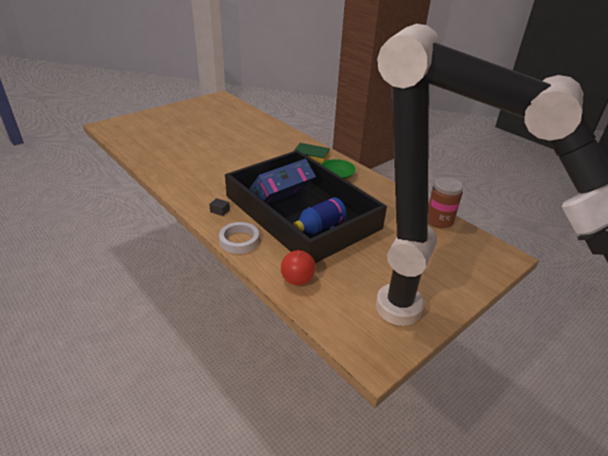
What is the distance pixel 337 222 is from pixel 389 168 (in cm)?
174.1

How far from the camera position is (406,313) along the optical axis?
0.935 metres

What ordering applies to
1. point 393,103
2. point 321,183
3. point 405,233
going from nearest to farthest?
point 393,103, point 405,233, point 321,183

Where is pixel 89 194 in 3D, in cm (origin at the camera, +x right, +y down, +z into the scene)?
(-117.7, -18.5, 248.9)

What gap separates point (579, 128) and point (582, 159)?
0.149ft

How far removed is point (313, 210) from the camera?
3.791 feet

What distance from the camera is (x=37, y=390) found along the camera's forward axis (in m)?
1.530

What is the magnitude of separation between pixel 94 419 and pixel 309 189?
1.010m

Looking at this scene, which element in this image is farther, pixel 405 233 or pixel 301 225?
pixel 301 225

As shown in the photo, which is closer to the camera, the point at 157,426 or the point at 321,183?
the point at 321,183

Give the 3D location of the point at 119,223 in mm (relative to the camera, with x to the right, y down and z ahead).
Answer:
(-932, -22, 2287)

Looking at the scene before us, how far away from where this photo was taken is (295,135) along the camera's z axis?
5.451 feet

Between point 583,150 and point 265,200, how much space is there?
2.521 ft

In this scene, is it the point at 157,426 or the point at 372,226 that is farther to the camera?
the point at 157,426

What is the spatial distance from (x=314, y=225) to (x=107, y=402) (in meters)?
0.967

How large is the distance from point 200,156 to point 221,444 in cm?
92.0

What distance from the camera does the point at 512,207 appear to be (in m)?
2.539

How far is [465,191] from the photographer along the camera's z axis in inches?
104.66

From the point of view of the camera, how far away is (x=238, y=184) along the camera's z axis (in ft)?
4.047

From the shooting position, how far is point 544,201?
259.9 cm

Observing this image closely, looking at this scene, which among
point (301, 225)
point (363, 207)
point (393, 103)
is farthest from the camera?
point (363, 207)

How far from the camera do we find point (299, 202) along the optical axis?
51.31 inches

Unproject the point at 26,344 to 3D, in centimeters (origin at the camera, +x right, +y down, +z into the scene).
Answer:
(-103.0, 43.1, 168.0)
